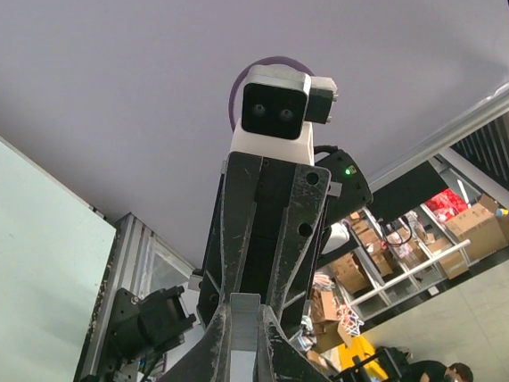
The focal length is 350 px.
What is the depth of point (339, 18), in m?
0.61
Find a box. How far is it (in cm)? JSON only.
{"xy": [489, 230], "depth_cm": 315.0}
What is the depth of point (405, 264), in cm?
337.5
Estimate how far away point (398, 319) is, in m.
3.41
